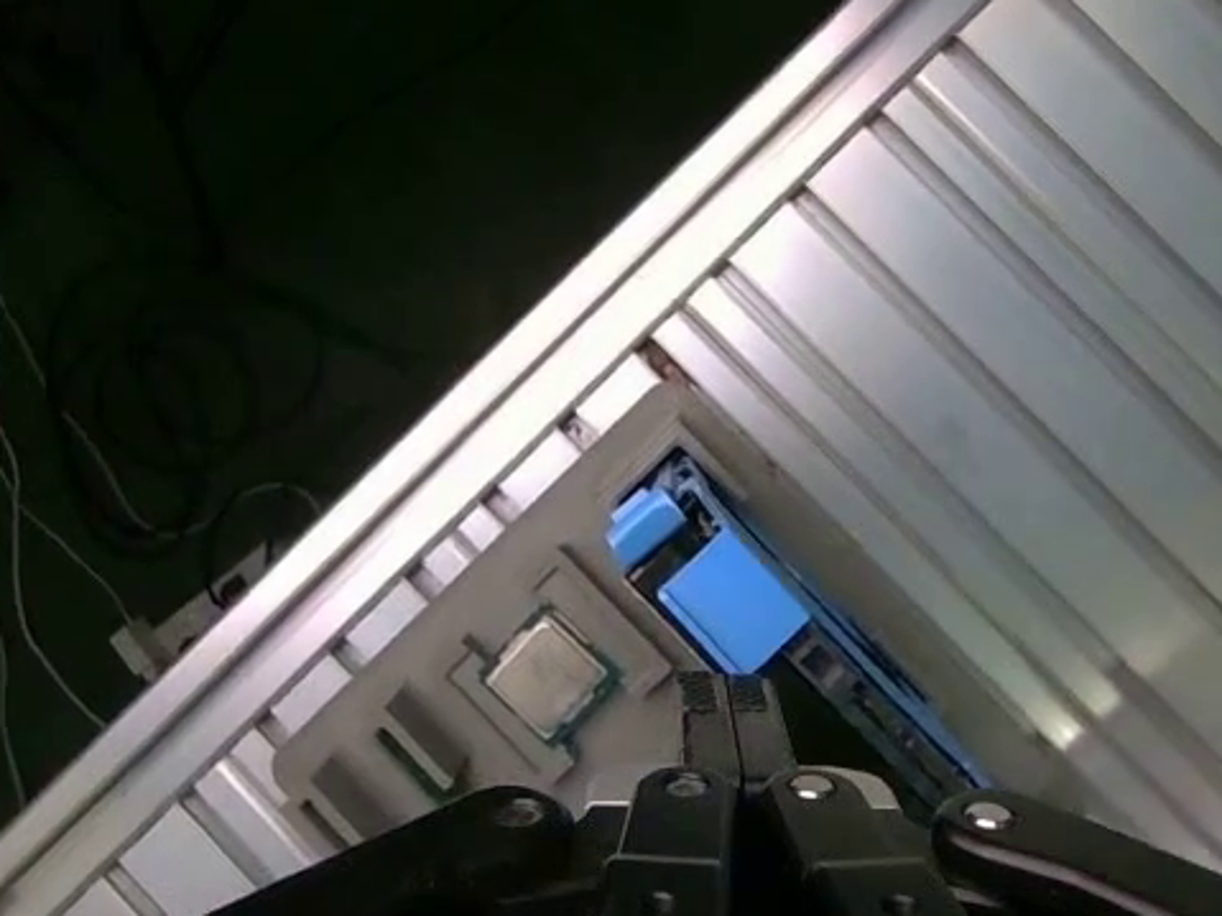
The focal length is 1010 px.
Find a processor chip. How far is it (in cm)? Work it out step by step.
Position in the image: (547, 674)
Opposite edges: (510, 639), (584, 713)
Size in pixels = √((584 - 510)² + (713 - 639)²) = 105 px
Actual size ≈ 3.6 cm
Distance from the camera = focal length · actual size / size in pixels = 1010 · 3.6 / 105 = 34.6 cm
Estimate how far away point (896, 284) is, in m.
0.372
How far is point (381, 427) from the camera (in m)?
1.207
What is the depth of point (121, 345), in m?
1.226
